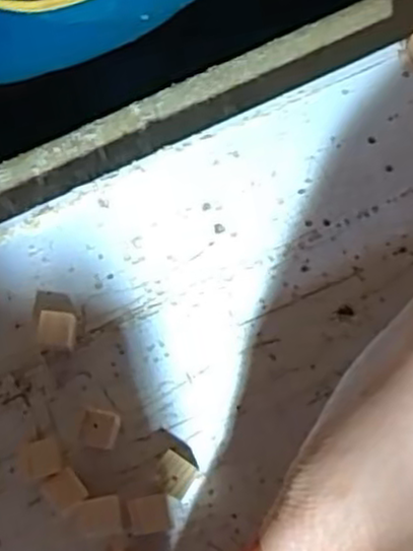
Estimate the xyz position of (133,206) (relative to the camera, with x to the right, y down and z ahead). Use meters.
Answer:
(-0.024, -0.022, 0.236)

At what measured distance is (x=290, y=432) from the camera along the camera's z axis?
212 millimetres

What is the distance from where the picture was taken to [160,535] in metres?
0.206

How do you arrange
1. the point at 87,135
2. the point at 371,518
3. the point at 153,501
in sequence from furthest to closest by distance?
the point at 87,135
the point at 153,501
the point at 371,518

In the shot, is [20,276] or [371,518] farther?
[20,276]

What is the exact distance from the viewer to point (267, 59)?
0.269 m

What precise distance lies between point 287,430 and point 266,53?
137 mm

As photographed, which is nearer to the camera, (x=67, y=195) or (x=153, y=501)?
(x=153, y=501)

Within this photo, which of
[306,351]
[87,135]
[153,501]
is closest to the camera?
[153,501]

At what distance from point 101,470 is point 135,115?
12.6 centimetres

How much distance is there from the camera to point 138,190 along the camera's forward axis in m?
0.238

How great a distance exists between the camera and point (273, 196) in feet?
0.770

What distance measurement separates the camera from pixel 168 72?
46.8cm

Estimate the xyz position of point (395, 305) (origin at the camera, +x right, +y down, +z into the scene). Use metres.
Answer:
(0.055, 0.009, 0.221)

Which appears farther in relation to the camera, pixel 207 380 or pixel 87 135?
pixel 87 135

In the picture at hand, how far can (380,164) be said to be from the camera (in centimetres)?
23.6

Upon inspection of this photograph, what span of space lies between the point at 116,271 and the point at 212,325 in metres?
0.035

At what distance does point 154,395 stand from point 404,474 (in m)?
0.093

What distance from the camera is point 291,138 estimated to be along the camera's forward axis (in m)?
0.241

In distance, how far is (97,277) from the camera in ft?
0.755

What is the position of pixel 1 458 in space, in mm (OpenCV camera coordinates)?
(-61, 55, 215)

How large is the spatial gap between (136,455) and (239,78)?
138mm

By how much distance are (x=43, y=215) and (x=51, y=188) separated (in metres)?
0.026
